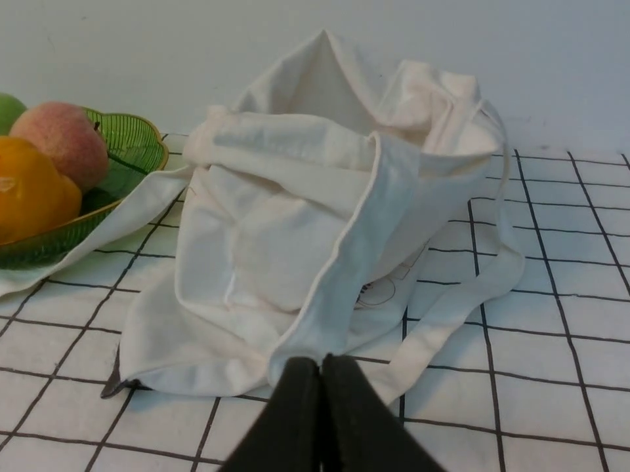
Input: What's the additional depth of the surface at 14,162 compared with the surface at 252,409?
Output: Relative to the surface at 252,409, the surface at 14,162 is further back by 0.070 m.
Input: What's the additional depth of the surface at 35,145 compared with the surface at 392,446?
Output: Relative to the surface at 392,446, the surface at 35,145 is further back by 0.351 m.
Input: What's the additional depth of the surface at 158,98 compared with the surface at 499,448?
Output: Relative to the surface at 499,448, the surface at 158,98 is further back by 0.290 m.
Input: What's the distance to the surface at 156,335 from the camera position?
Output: The estimated depth of the surface at 156,335 from the camera is 0.334 m.
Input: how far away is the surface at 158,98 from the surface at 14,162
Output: The 3D distance between the surface at 14,162 and the surface at 158,98 comes to 0.221 m.
